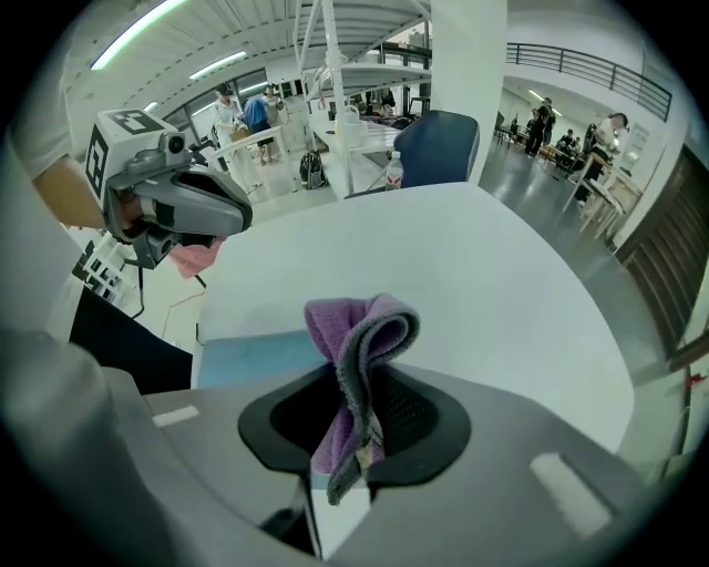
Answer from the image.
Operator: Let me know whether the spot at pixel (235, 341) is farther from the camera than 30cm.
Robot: No.
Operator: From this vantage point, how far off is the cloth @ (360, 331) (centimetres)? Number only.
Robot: 9.5
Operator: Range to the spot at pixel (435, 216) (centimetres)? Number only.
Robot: 27.3
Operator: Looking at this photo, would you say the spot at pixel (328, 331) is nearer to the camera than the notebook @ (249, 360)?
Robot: Yes.
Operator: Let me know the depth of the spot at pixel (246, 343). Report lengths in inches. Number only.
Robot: 6.5
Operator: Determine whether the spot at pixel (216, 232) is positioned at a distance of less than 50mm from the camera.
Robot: No.
